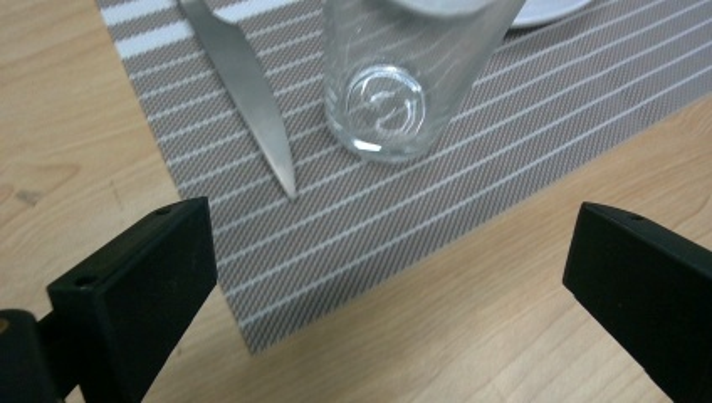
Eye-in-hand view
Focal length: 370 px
Operator: Guess how far the knife at pixel (244, 93) is from the lens. Use meters. Use a full sentence.
Robot: In camera coordinates, the knife at pixel (244, 93) has a depth of 0.170 meters.
Operator: Guess how far the point at (620, 230) is from the lens. Use meters. Use a full sentence.
Robot: In camera coordinates, the point at (620, 230) has a depth of 0.074 meters.
Operator: Guess how far the point at (511, 195) is from the lens. Use meters. Use a full sentence.
Robot: In camera coordinates, the point at (511, 195) has a depth of 0.167 meters.
